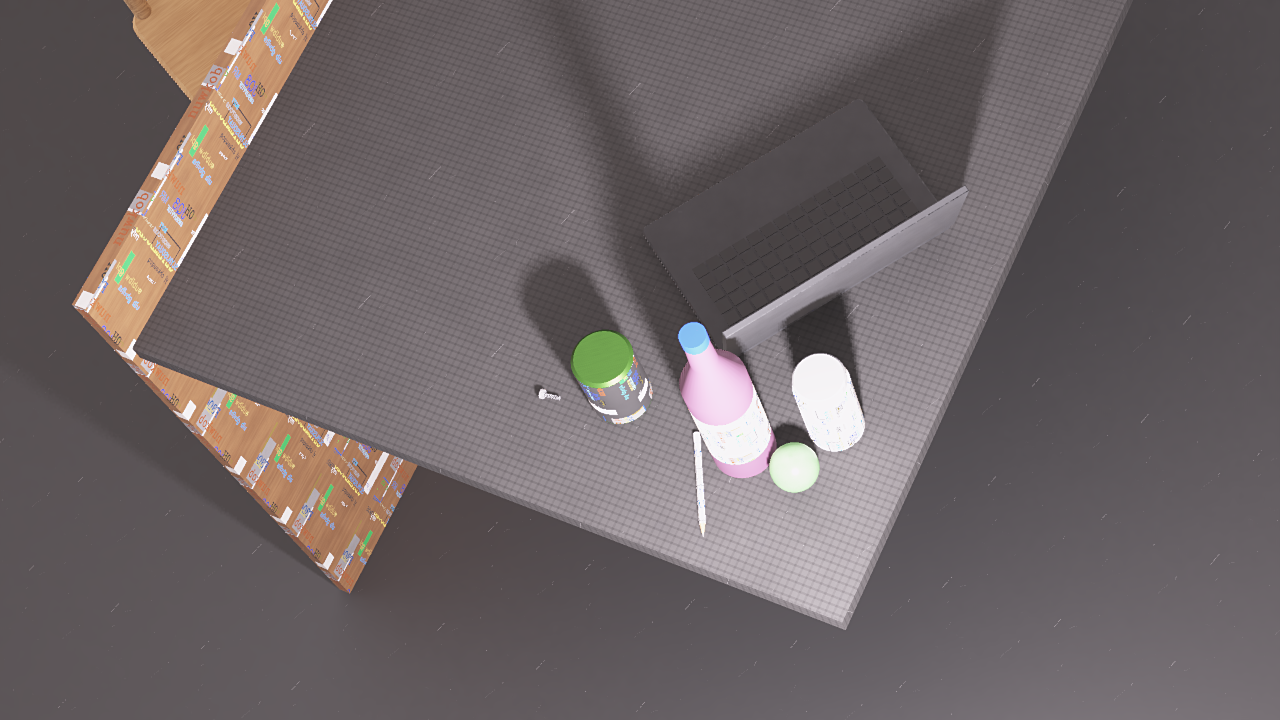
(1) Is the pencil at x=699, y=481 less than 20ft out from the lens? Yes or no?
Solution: Yes.
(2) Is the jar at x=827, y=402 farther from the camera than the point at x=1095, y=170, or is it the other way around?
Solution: The point at x=1095, y=170 lies farther out.
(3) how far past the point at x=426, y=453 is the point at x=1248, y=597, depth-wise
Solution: I'd say 2.0ft.
